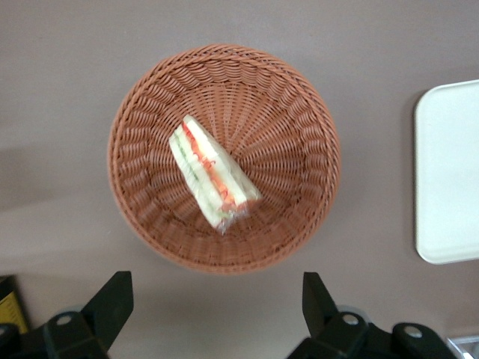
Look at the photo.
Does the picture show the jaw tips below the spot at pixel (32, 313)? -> no
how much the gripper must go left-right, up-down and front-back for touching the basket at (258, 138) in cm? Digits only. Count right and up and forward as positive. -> [3.7, 7.3, 24.6]
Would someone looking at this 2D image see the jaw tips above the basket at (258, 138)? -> no
